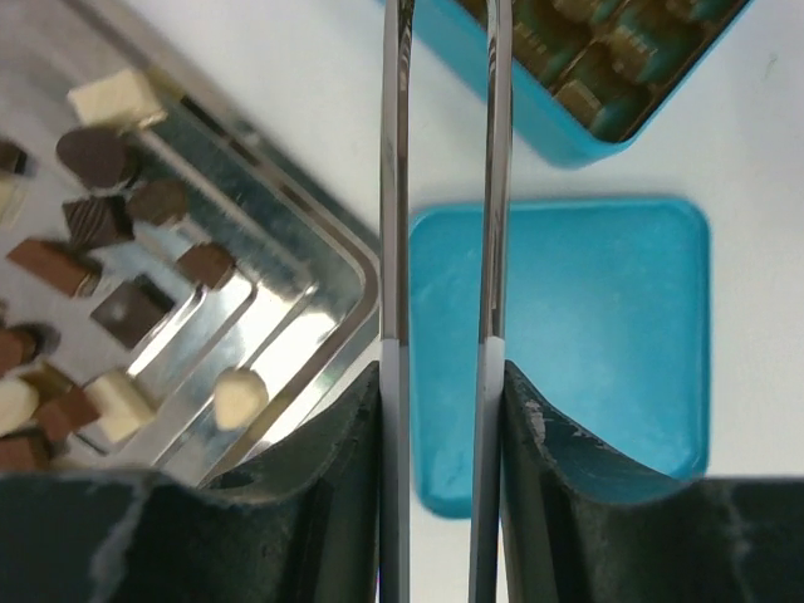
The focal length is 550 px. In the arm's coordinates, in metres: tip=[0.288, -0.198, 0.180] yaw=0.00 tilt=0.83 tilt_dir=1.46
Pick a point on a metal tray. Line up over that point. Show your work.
Metal tray: at (287, 323)
Spot straight below the gripper: (410, 320)
Gap right in the picture ≈ -0.071 m
Gap up in the picture ≈ -0.001 m
Picture right, in the arm's axes = (cos(yaw), sin(yaw)) = (cos(0.00), sin(0.00)) = (1.000, 0.000)
Picture up, in the arm's axes = (-sin(yaw), cos(yaw)) = (0.000, 1.000)
Move = gap right × picture right + gap up × picture up = -0.071 × (1.000, 0.000) + (-0.001) × (0.000, 1.000) = (-0.071, -0.001) m
Target = tip + move = (0.288, -0.198) + (-0.071, -0.001) = (0.217, -0.199) m
Distance to move = √((-0.071)² + (-0.001)²) = 0.071 m
Lined up to begin with (within 0.02 m)? 0.071 ≥ 0.02, so no
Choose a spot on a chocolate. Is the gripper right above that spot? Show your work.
Chocolate: at (62, 269)
Spot straight below the gripper: (410, 320)
Gap right in the picture ≈ -0.176 m
Gap up in the picture ≈ 0.031 m
Picture right, in the arm's axes = (cos(yaw), sin(yaw)) = (cos(0.00), sin(0.00)) = (1.000, 0.000)
Picture up, in the arm's axes = (-sin(yaw), cos(yaw)) = (0.000, 1.000)
Move = gap right × picture right + gap up × picture up = -0.176 × (1.000, 0.000) + 0.031 × (0.000, 1.000) = (-0.176, 0.031) m
Target = tip + move = (0.288, -0.198) + (-0.176, 0.031) = (0.112, -0.167) m
Distance to move = √((-0.176)² + 0.031²) = 0.179 m
Lined up (within 0.02 m)? 0.179 ≥ 0.02, so no
